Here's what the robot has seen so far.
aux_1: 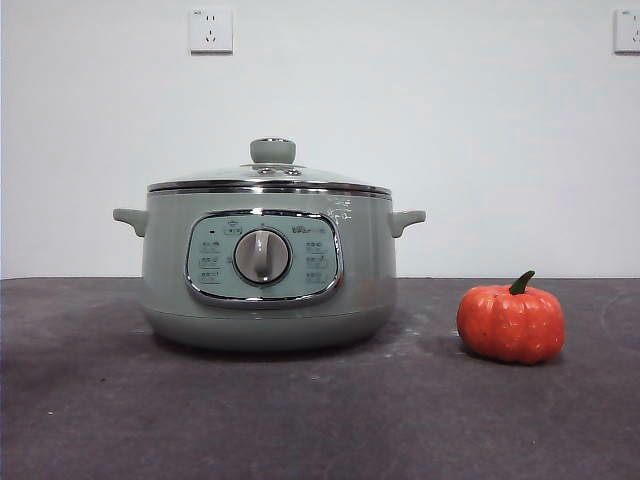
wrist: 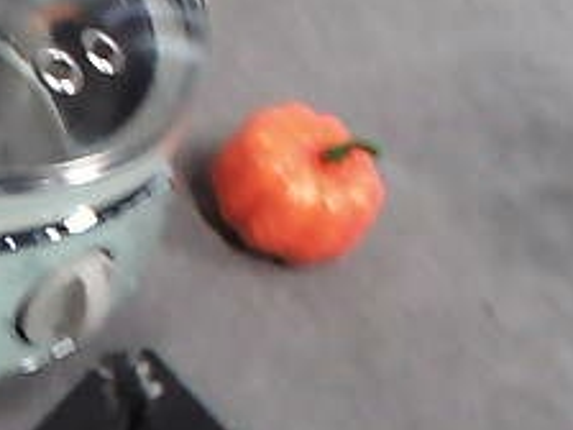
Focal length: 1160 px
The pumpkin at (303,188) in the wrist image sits five hundred forty-four millimetres from the camera.
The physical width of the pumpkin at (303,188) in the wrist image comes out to eighty-two millimetres.
